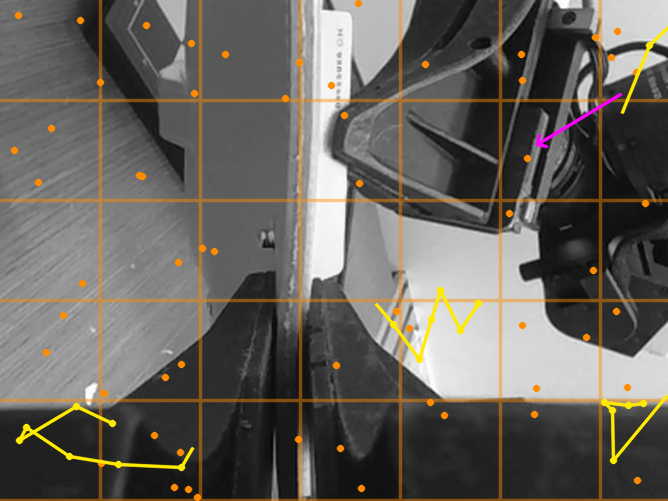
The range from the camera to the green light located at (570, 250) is 37.7 cm.
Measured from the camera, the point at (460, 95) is 27.6 cm away.
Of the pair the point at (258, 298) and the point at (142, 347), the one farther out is the point at (142, 347).
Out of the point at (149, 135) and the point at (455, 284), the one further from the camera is the point at (455, 284).
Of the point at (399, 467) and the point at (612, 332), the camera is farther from the point at (612, 332).
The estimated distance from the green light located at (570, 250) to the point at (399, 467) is 35.9 cm.
